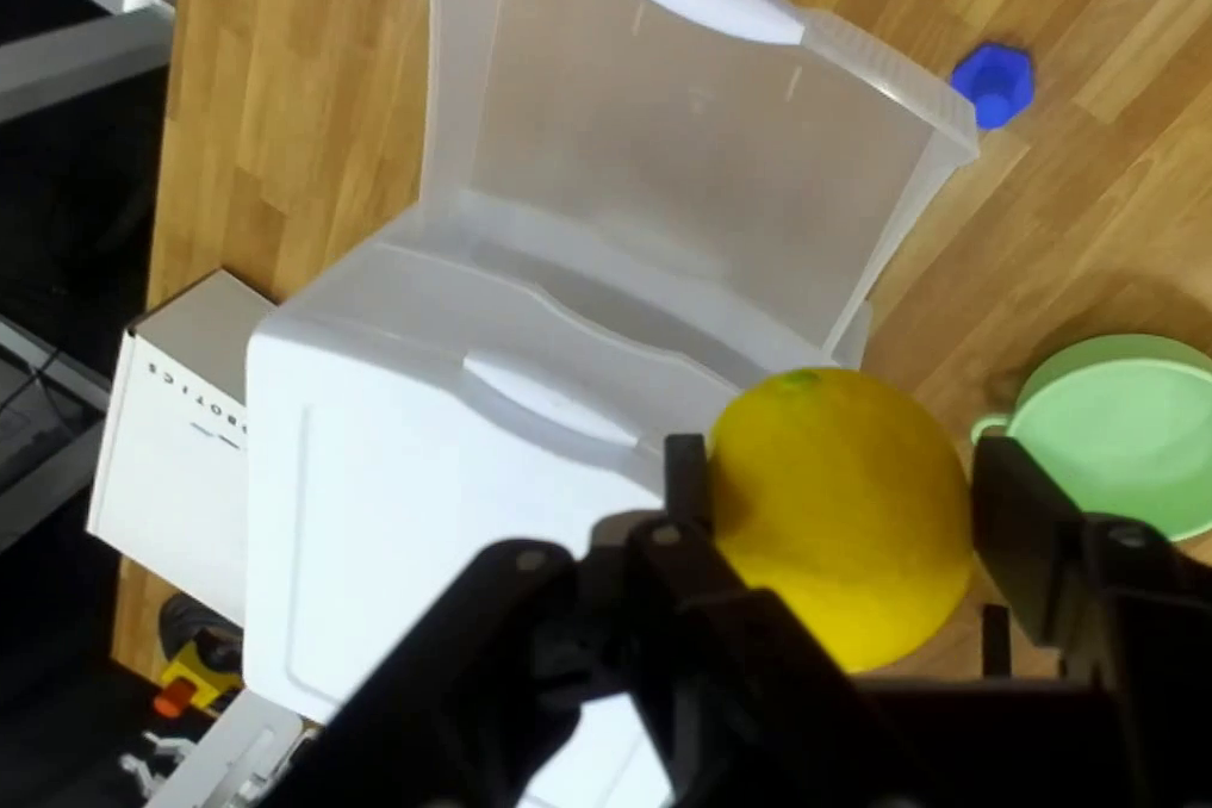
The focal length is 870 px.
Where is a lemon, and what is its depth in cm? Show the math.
Position in the image: (840, 516)
Edge pixels: (732, 402), (957, 604)
Span in the image = sqrt((957 - 732)^2 + (604 - 402)^2) = 302 px
True span ≈ 5.8 cm
Distance = focal length * true span / span in the image = 870 * 5.8 / 302 = 16.7 cm
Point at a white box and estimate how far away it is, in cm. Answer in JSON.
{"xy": [171, 452], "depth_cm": 82.8}
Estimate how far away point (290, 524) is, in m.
0.473
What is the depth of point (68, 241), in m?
2.048
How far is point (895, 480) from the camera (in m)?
0.164
